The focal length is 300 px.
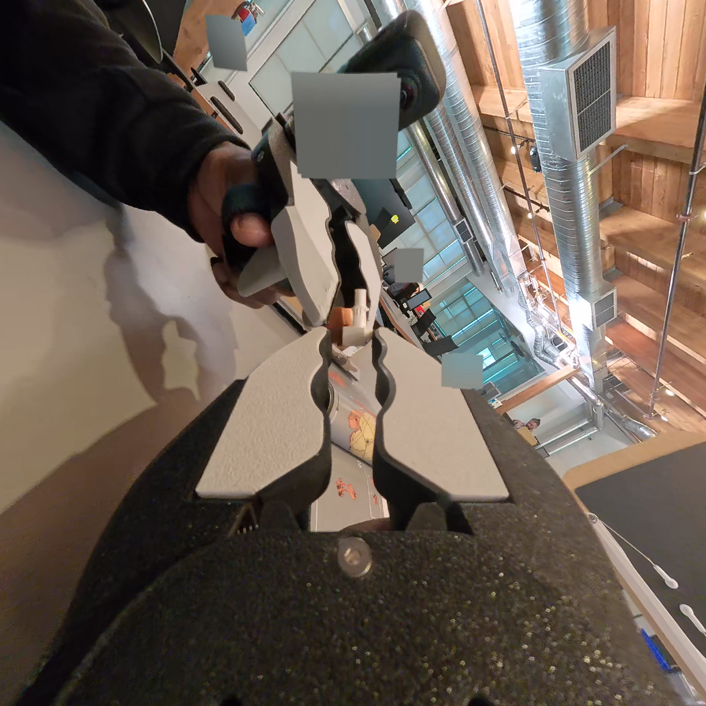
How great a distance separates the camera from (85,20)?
19.8 cm

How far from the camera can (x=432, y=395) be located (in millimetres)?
90

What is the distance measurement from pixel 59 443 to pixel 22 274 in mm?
97

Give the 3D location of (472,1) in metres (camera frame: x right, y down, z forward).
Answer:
(1.302, -3.827, 3.223)

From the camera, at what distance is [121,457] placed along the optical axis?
0.141 metres

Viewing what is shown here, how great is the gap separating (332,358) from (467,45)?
526.1 centimetres

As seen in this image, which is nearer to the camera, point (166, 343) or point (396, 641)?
point (396, 641)

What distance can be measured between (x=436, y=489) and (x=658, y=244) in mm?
4366

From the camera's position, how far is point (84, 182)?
236 millimetres

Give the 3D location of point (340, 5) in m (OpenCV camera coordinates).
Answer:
(-0.194, -5.323, 4.540)

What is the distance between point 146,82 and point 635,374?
6.832 meters

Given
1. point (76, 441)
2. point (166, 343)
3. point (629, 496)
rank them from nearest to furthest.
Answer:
point (76, 441)
point (166, 343)
point (629, 496)

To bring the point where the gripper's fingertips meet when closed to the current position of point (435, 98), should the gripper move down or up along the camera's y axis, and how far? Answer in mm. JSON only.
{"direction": "up", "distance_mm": 137}

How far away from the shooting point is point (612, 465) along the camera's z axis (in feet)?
1.518

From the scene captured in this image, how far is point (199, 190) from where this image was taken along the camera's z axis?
21.0 centimetres

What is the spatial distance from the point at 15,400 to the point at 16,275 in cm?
7.4

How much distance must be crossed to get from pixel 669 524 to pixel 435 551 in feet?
1.856

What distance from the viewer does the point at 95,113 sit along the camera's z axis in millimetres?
202

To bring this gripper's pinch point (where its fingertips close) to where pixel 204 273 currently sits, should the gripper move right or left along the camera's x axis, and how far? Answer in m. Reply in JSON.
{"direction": "left", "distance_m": 0.149}

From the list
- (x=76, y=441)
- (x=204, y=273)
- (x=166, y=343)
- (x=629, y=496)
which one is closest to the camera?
(x=76, y=441)

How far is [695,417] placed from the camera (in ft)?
14.295

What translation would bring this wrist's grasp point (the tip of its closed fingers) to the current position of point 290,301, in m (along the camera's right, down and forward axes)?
(-0.086, -0.061, 0.264)

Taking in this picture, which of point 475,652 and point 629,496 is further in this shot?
point 629,496

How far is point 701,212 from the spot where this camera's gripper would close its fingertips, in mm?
3912

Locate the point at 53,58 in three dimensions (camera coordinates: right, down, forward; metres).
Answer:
(-0.194, -0.191, 0.192)

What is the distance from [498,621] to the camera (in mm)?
43

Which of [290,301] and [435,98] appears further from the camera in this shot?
[290,301]
